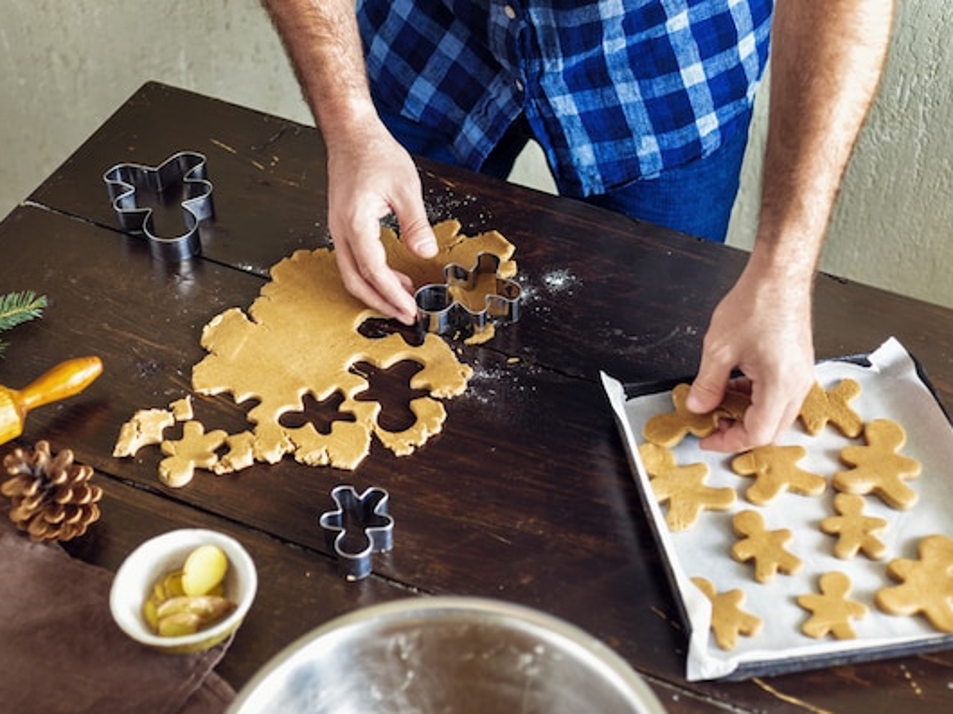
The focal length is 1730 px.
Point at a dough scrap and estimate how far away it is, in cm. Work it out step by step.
Position in the image: (320, 364)
Edges: (115, 454), (515, 263)
Span in pixels = √((515 - 115)² + (454 - 263)²) = 443 px
True span ≈ 38.0 cm
Depth = focal length · true span / span in pixels = 1730 · 38.0 / 443 = 148.4 cm
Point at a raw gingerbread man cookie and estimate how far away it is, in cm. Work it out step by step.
Position in the image: (691, 419)
Edges: (644, 432), (748, 400)
Span in pixels = √((748 - 644)² + (432 - 400)²) = 109 px
True span ≈ 8.9 cm
Depth = focal length · true span / span in pixels = 1730 · 8.9 / 109 = 141.3 cm
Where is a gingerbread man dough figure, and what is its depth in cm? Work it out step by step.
Position in the image: (928, 585)
Edges: (914, 614), (950, 538)
Span in pixels = √((950 - 914)² + (614 - 538)²) = 84 px
True span ≈ 6.2 cm
Depth = focal length · true span / span in pixels = 1730 · 6.2 / 84 = 127.7 cm
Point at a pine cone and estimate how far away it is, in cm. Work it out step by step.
Position in the image: (49, 493)
Edges: (9, 454), (87, 527)
Span in pixels = √((87 - 9)² + (527 - 454)²) = 107 px
True span ≈ 8.2 cm
Depth = focal length · true span / span in pixels = 1730 · 8.2 / 107 = 132.6 cm
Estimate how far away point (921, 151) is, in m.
2.025
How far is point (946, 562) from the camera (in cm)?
130.0
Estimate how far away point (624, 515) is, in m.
1.351
